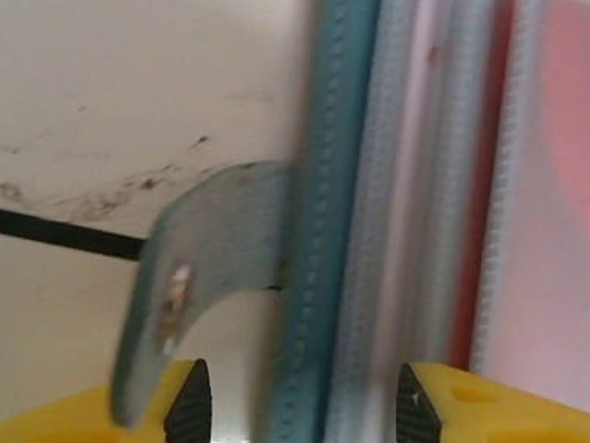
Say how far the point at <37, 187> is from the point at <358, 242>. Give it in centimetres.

5.2 cm

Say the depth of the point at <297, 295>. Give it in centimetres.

10.1 cm

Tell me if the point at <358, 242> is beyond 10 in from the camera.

No

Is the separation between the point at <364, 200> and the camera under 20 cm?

Yes

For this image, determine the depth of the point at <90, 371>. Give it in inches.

3.9 in

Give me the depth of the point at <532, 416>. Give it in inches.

2.9 in

